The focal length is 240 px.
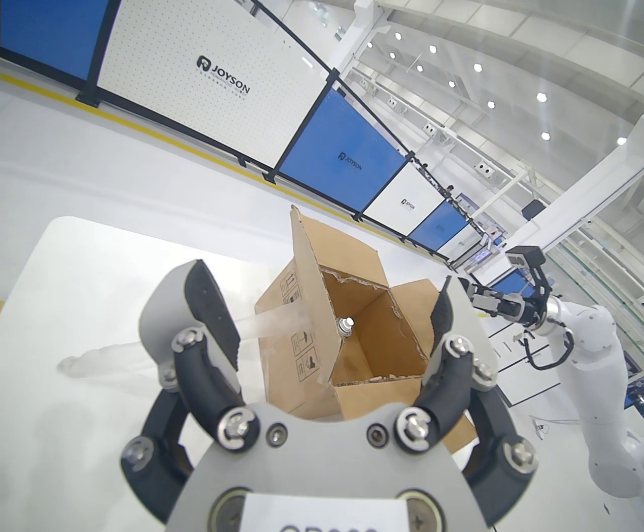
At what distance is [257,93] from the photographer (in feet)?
6.391

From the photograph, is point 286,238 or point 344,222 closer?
point 286,238

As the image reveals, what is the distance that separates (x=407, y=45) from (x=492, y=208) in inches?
179.70

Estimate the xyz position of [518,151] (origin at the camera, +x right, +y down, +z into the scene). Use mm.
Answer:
(4495, -2680, 5367)

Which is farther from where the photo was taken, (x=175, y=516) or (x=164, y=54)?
(x=164, y=54)

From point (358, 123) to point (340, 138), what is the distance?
23.0cm

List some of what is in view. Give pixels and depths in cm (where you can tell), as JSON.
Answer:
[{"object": "box", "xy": [347, 252], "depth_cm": 57.5}, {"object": "translucent plastic film", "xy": [101, 352]}]

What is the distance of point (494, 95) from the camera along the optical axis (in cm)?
517.5

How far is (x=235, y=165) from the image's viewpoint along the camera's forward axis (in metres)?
2.277

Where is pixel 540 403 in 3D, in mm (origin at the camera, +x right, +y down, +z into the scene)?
(2772, 1791, 2901)

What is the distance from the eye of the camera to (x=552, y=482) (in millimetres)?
1905

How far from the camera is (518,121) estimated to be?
16.967 ft

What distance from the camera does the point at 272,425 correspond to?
0.202ft

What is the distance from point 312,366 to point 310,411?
0.064 meters

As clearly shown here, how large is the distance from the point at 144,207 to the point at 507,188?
6.789 meters

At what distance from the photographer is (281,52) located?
178.9 centimetres

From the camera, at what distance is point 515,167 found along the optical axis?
217.78 inches

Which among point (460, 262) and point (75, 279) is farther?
point (460, 262)
